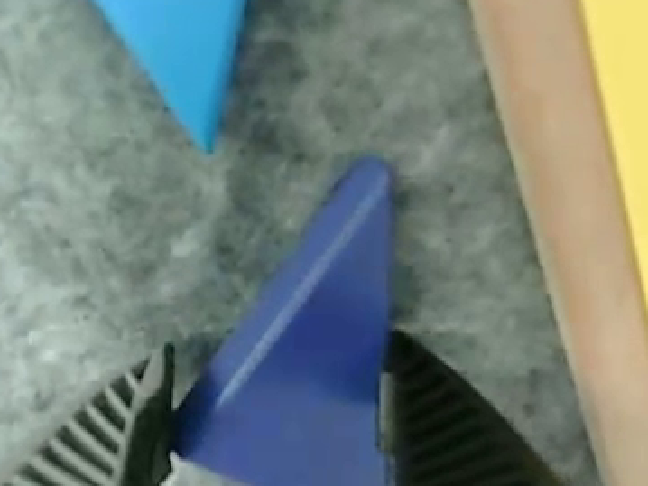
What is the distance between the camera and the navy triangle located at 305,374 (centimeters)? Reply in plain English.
In this image, the depth of the navy triangle located at 305,374 is roughly 10.7 centimeters.

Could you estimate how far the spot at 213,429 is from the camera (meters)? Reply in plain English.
The camera is separated from the spot at 213,429 by 0.109 meters.

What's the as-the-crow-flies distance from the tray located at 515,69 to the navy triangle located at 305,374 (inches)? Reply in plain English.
The actual distance between the tray located at 515,69 and the navy triangle located at 305,374 is close to 1.8 inches.

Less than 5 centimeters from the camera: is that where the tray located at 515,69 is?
No

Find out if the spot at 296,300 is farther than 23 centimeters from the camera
No

